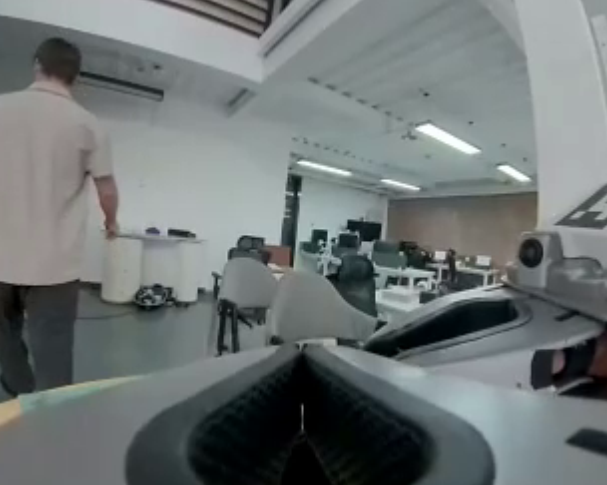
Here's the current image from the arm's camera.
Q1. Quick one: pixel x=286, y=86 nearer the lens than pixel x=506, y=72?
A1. Nope

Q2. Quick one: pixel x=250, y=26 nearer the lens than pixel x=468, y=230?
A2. Yep

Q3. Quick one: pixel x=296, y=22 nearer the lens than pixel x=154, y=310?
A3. Yep

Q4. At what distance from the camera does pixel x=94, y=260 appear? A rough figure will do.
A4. ~3.1 meters

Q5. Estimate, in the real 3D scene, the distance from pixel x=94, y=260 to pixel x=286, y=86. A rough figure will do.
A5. ~2.9 meters

